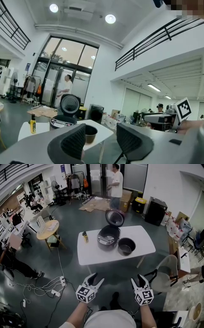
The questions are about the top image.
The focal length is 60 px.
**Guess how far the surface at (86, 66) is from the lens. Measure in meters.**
3.78 m

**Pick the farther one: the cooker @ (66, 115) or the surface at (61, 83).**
the surface at (61, 83)

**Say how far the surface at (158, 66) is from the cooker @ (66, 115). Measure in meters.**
2.28 m

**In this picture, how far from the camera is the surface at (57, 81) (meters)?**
3.11 m

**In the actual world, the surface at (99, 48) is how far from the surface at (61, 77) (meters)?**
2.86 m

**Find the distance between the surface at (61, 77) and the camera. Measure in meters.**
3.22 m

